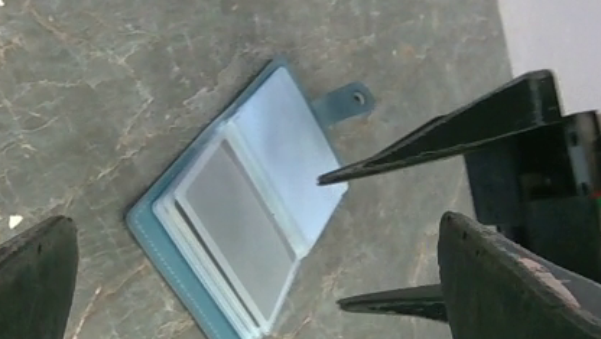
Operator: Judging from the image, how far is the spot at (250, 267) from the spot at (369, 332) in metres? Roughly is fine. Leave out the unit.
Robot: 0.15
Operator: the depth at the spot at (285, 119) in metres? Roughly is fine. Leave out the unit.
Robot: 0.37
Operator: Guess how far the spot at (366, 133) is from the lens. (Unit: metres) Roughly is fine. Leave out the unit.
Robot: 0.47
